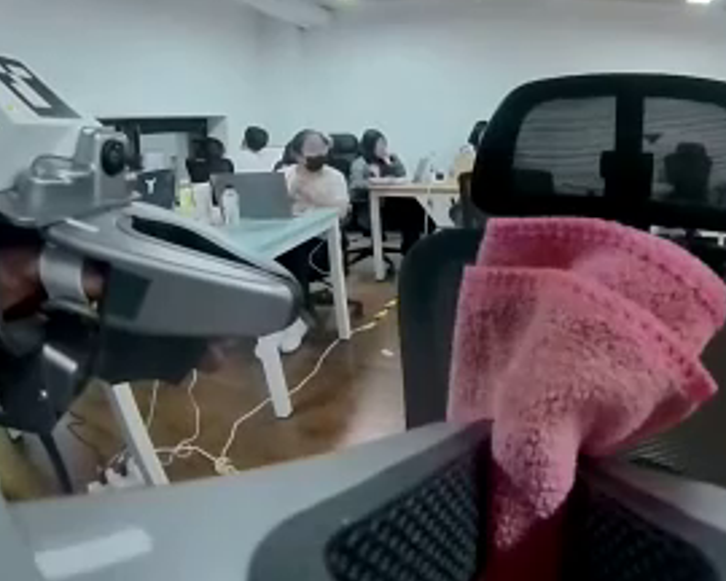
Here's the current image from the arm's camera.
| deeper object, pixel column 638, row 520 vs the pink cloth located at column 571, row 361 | The pink cloth located at column 571, row 361. |
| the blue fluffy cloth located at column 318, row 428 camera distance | No blue fluffy cloth visible. |
